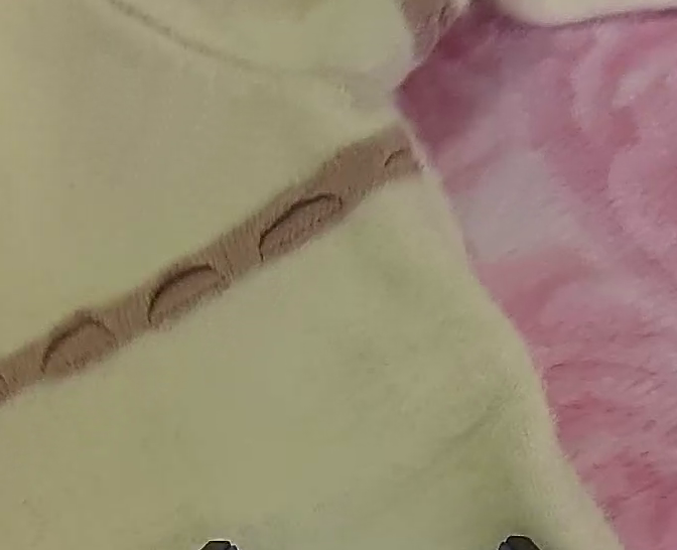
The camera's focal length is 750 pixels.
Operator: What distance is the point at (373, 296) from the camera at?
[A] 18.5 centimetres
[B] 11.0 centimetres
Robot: [A] 18.5 centimetres
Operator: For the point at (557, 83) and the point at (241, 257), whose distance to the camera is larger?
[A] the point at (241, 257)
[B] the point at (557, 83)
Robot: [B] the point at (557, 83)
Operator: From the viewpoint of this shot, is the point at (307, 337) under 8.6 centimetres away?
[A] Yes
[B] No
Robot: [B] No
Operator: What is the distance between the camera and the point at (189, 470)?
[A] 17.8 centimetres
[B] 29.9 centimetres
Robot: [A] 17.8 centimetres
